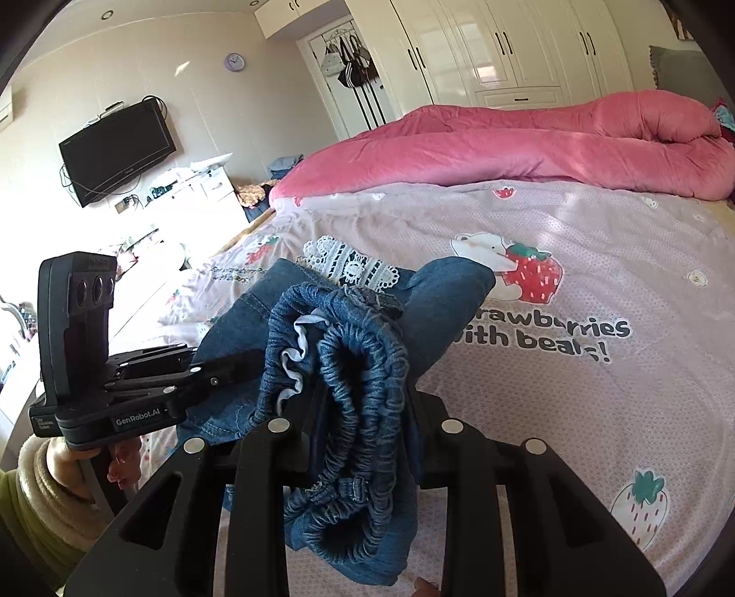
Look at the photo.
farther of pixel (x=585, y=444) and pixel (x=395, y=171)	pixel (x=395, y=171)
distance from pixel (x=218, y=332) to the pink strawberry-print sheet near (x=597, y=404) (inches)	11.5
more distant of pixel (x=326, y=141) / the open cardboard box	No open cardboard box visible.
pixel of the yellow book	Not visible.
